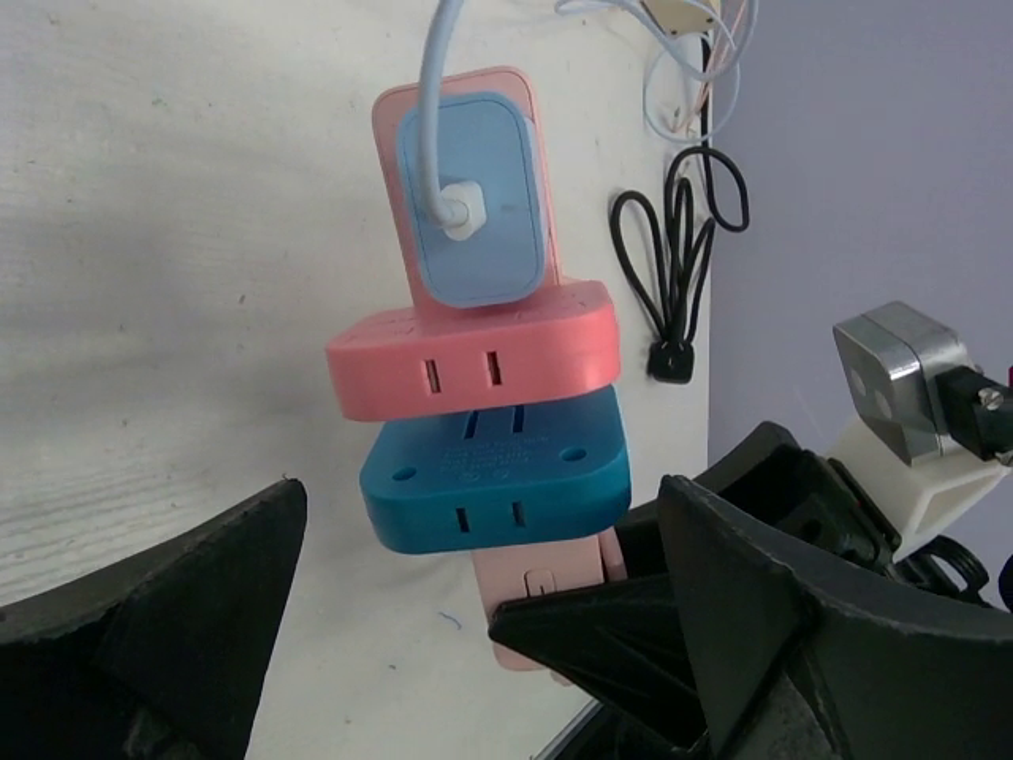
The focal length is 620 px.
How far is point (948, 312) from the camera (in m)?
0.603
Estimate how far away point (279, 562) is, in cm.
13.1
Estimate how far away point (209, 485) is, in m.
0.226
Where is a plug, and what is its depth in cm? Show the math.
Position in the image: (673, 357)
Edge pixels: (648, 361), (694, 364)
Size in the image = √((694 − 648)² + (364 − 361)²) = 46 px
Actual size ≈ 4.1 cm
Depth = focal length × actual size ÷ size in the image = 620 × 4.1 ÷ 46 = 55.3 cm
